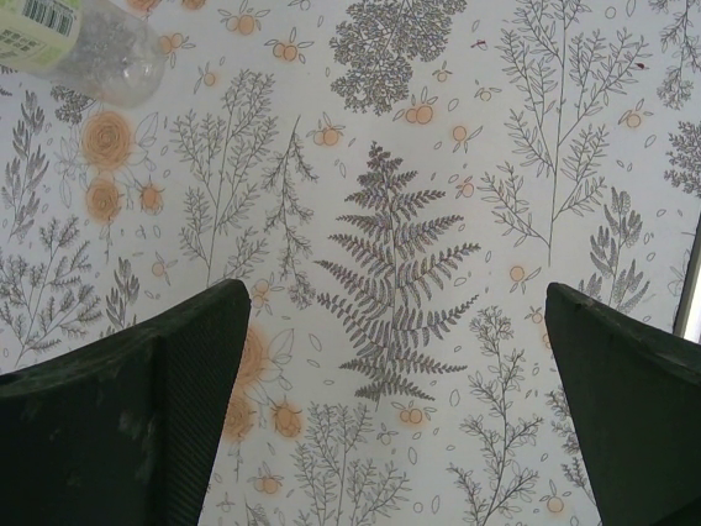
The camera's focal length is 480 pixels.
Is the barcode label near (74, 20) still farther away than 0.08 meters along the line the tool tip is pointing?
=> yes
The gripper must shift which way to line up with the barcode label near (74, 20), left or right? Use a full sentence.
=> With the gripper as reference, the barcode label near (74, 20) sits to the left.
